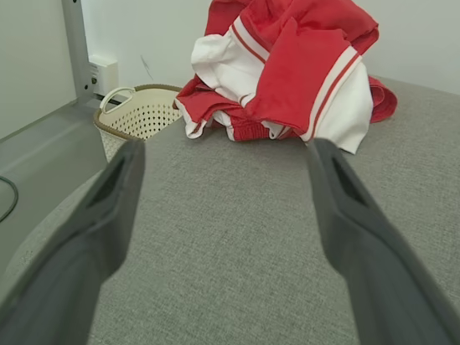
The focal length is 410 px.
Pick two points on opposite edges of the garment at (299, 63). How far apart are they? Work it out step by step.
Real span ≈ 16.1 cm
Edge pixels: (191, 54), (367, 70)
Apparent span = sqrt((367 - 191)^2 + (70 - 54)^2) = 177 px
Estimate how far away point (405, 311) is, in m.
0.064
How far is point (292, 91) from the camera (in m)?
0.315
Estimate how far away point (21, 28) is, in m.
0.783
